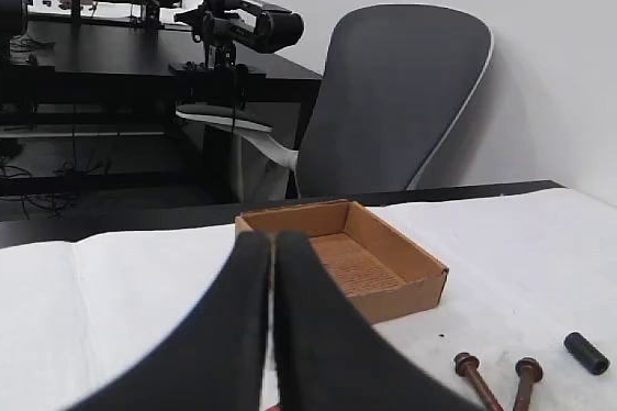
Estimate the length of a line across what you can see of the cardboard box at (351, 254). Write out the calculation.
Actual size ≈ 17.8 cm
Endpoints: (282, 208), (431, 308)
Size in pixels = √((431 - 282)² + (308 - 208)²) = 179 px
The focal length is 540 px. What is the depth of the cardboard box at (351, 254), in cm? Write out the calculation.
Distance from the camera = focal length × actual size / size in pixels = 540 × 17.8 / 179 = 53.7 cm
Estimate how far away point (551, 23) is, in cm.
91.2
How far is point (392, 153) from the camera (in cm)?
108.6
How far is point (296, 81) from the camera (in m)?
1.491
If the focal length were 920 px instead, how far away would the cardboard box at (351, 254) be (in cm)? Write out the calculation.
Distance from the camera = focal length × actual size / size in pixels = 920 × 17.8 / 179 = 91.5 cm
